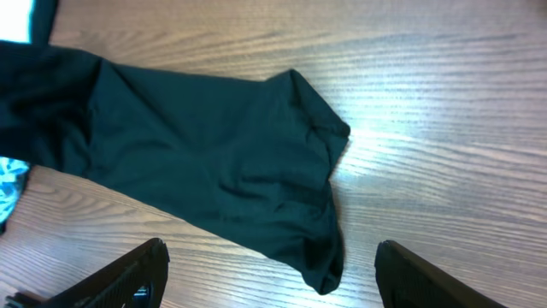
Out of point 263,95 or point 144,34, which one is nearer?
point 263,95

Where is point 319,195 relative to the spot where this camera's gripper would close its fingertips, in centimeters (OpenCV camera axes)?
(5.9, 1.8, 24.6)

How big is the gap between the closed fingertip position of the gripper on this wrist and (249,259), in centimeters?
30.2

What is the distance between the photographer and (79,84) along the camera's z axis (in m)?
0.450

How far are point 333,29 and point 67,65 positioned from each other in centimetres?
41.8

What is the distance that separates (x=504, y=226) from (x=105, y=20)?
63.6 cm

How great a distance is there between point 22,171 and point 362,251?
58.7cm

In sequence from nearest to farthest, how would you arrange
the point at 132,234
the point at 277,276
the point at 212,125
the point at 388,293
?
the point at 388,293 < the point at 277,276 < the point at 212,125 < the point at 132,234

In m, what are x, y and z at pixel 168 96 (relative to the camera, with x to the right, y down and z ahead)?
(-0.156, -0.086, 0.423)

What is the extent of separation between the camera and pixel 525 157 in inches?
11.21

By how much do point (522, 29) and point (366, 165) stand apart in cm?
21.3

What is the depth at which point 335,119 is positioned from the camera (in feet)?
1.121

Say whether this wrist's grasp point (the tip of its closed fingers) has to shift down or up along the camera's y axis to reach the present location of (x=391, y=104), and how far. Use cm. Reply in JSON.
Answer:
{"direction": "up", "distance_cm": 9.1}

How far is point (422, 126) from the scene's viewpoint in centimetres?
31.5

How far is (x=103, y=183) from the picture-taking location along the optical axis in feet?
1.482

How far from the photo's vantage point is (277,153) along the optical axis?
1.190 feet

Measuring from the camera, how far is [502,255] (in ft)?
0.945

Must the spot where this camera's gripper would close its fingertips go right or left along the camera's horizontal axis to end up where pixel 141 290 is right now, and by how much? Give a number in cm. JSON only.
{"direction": "left", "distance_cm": 3.7}

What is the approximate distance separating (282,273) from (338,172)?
0.494 ft

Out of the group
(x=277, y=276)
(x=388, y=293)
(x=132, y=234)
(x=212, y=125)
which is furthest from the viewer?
(x=132, y=234)

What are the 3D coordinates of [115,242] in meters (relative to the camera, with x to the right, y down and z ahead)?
(-0.252, 0.146, 0.447)

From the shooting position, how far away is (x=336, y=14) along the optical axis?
13.74 inches

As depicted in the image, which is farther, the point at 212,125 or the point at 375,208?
the point at 212,125

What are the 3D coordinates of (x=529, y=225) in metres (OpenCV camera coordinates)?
(0.265, 0.075, 0.282)

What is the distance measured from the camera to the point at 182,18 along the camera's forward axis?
42.1 cm

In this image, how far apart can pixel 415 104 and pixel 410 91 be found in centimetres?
1.7
